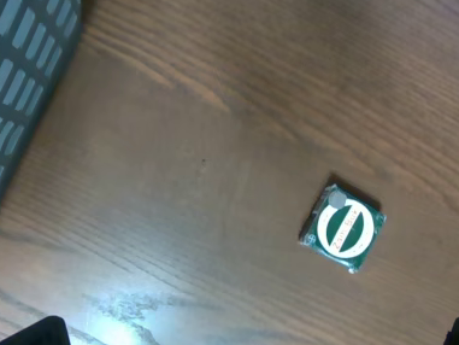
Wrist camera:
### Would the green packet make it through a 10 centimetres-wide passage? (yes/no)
yes

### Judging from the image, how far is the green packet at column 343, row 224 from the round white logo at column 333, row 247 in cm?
2.4 centimetres

